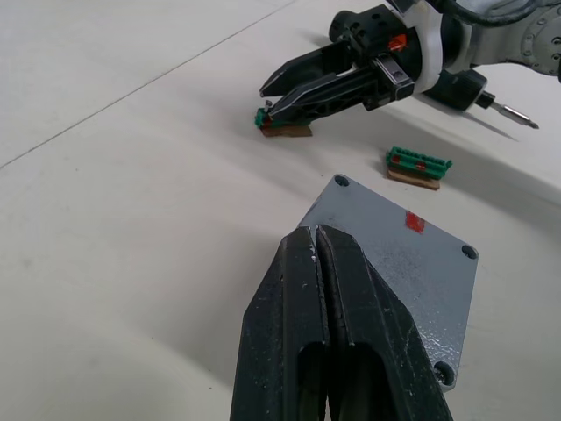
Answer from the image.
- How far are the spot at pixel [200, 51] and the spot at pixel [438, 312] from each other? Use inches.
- 11.3 in.
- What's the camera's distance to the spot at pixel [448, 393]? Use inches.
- 6.2 in.
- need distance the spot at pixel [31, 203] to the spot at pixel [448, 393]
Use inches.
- 8.9 in.
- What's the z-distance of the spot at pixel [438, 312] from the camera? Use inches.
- 5.0 in.
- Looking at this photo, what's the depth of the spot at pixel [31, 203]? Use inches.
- 6.9 in.
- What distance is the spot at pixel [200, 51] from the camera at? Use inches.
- 12.1 in.
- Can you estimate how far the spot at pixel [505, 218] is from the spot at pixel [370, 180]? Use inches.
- 4.3 in.
